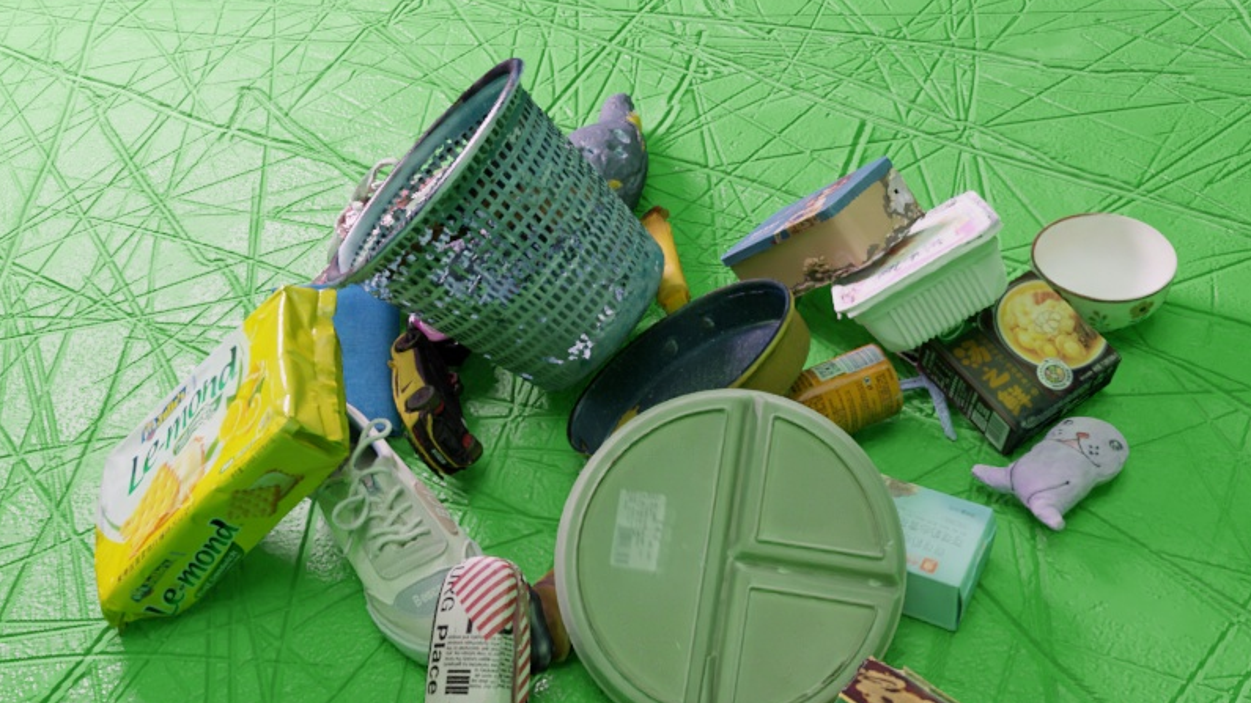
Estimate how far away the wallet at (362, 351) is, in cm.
115.6
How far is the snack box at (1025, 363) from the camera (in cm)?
111.0
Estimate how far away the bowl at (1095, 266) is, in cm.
116.9
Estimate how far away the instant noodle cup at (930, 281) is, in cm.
111.3
